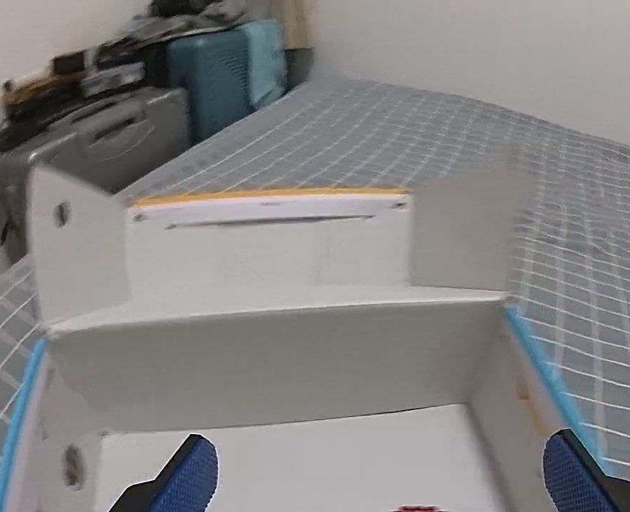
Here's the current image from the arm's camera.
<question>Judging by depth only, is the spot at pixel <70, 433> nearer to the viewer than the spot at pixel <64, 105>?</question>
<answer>Yes</answer>
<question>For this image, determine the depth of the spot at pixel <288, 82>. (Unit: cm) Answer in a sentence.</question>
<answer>The camera's distance to the spot at pixel <288, 82> comes out to 134.8 centimeters.</answer>
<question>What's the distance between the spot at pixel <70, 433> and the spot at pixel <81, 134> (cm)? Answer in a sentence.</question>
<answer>The segment joining the spot at pixel <70, 433> and the spot at pixel <81, 134> has a length of 63.0 centimeters.</answer>
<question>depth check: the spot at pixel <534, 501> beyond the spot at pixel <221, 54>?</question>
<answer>No</answer>
